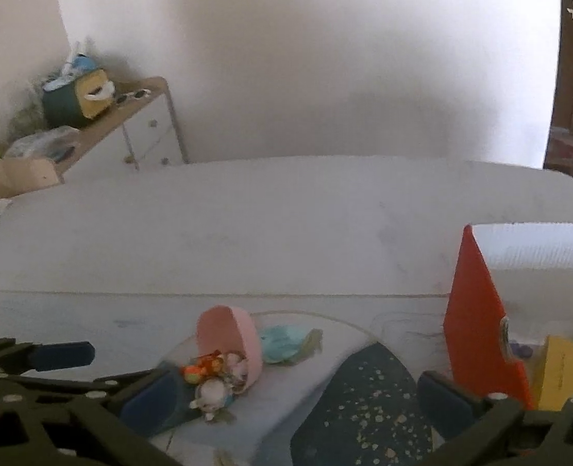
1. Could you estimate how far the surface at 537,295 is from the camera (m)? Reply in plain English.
0.262 m, roughly.
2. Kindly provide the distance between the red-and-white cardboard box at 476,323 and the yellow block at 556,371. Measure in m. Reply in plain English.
About 0.080 m apart.
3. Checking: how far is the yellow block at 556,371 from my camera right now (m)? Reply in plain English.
Somewhere near 0.210 m.
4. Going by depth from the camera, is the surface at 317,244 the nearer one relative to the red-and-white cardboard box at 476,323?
nope
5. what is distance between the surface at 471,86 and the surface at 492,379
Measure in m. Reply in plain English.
About 1.097 m.
